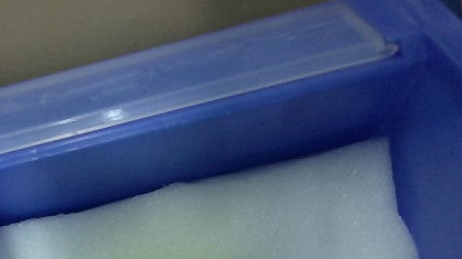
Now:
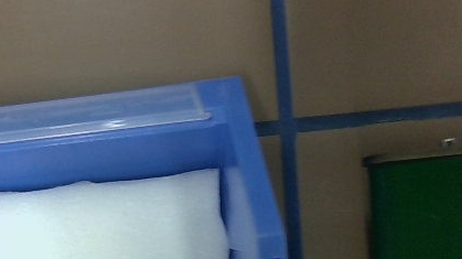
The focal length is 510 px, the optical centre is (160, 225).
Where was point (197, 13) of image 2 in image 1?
out of view
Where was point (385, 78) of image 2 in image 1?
out of view
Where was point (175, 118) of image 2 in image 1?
[333, 60]
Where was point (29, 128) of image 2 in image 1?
[80, 112]
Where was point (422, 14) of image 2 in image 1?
out of view
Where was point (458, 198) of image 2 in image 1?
out of view
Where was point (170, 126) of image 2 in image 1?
[326, 75]
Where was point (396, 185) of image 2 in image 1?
out of view
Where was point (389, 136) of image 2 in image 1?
out of view
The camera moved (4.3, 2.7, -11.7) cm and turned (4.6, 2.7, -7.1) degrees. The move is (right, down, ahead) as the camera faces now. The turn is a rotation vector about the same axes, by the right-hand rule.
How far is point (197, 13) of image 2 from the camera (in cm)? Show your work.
Same point in image 1: out of view, so can't triangulate
Estimated depth ≈ 34.4 cm
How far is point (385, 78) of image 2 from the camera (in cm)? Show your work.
Same point in image 1: out of view, so can't triangulate
Estimated depth ≈ 33.9 cm
